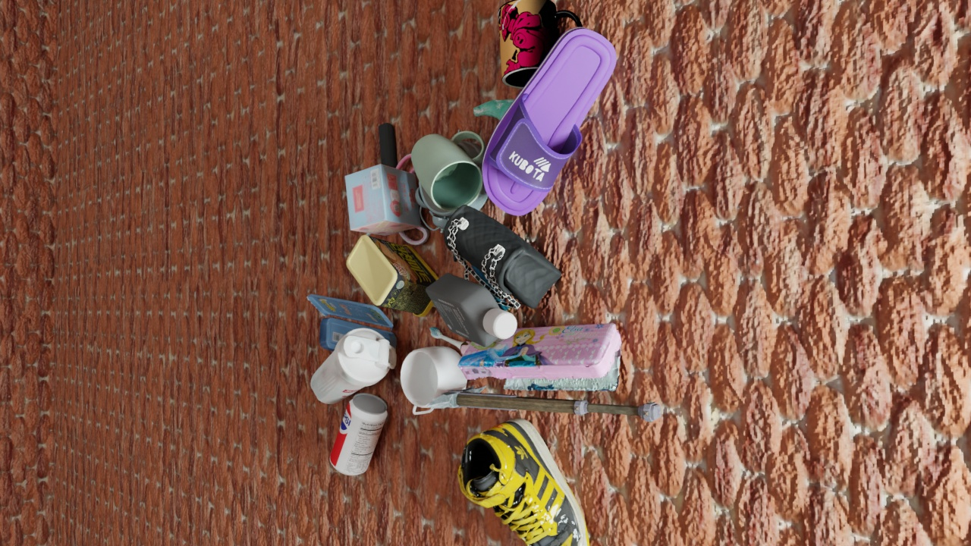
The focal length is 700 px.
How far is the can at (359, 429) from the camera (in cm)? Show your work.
Edge pixels: (373, 394), (342, 474)
True size across the view ~ 15.0 cm
Size in the image = sqrt((373 - 342)**2 + (474 - 394)**2) = 86 px
Depth = focal length * true size / size in the image = 700 * 15.0 / 86 = 122.1 cm
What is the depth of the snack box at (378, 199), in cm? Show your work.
Edge pixels: (347, 206), (418, 207)
True size across the view ~ 11.6 cm
Size in the image = sqrt((418 - 347)**2 + (207 - 206)**2) = 71 px
Depth = focal length * true size / size in the image = 700 * 11.6 / 71 = 114.4 cm
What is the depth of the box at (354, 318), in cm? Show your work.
Edge pixels: (308, 295), (396, 345)
True size across the view ~ 18.4 cm
Size in the image = sqrt((396 - 308)**2 + (345 - 295)**2) = 101 px
Depth = focal length * true size / size in the image = 700 * 18.4 / 101 = 127.5 cm
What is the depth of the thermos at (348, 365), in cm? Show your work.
Edge pixels: (313, 393), (389, 341)
True size across the view ~ 15.8 cm
Size in the image = sqrt((389 - 313)**2 + (393 - 341)**2) = 92 px
Depth = focal length * true size / size in the image = 700 * 15.8 / 92 = 120.2 cm
